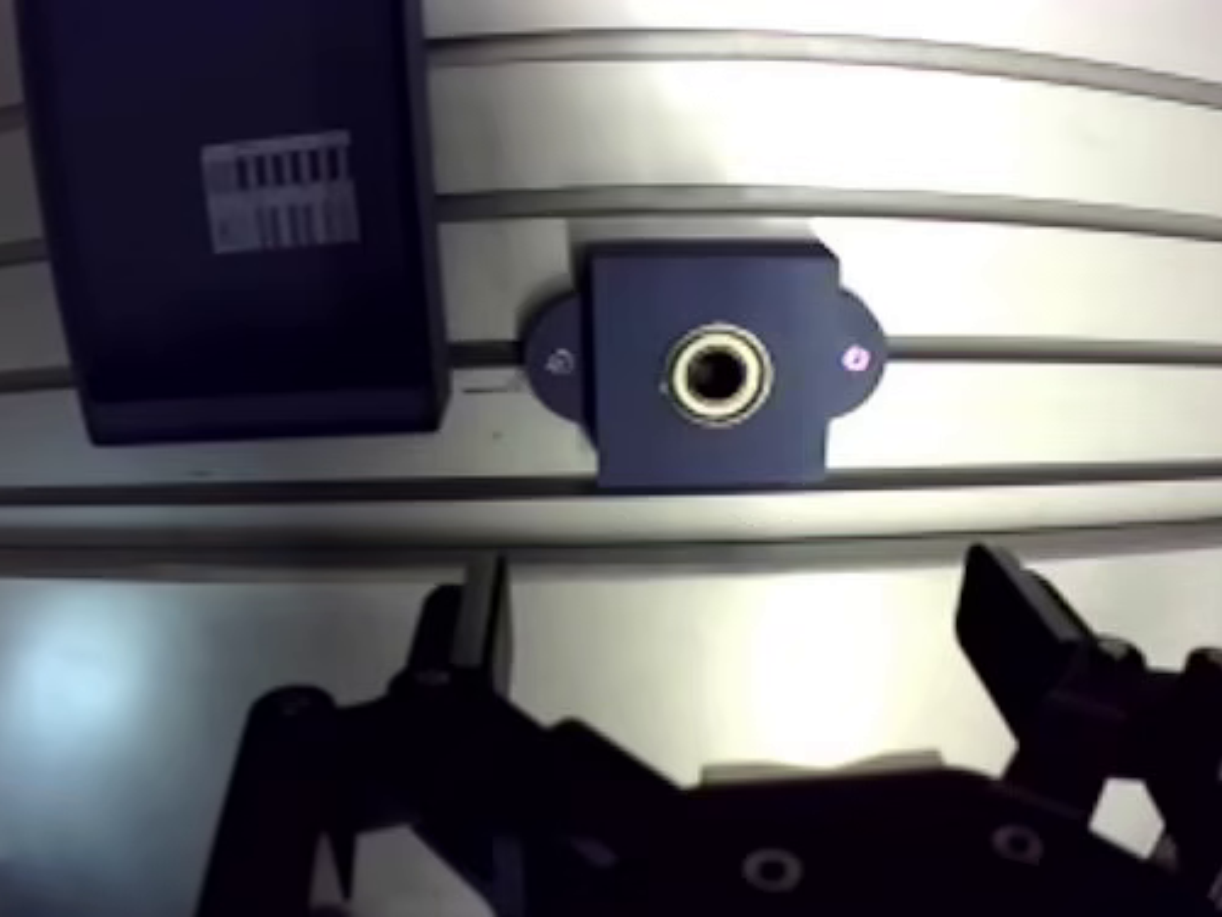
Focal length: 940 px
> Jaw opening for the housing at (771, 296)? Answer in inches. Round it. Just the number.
3
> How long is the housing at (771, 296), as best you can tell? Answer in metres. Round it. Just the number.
0.12
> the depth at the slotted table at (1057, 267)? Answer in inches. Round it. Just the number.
11
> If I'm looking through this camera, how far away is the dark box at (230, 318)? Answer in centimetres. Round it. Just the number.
30
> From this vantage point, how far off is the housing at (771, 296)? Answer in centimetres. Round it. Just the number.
27
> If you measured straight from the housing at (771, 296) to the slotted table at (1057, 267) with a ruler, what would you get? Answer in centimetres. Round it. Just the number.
11
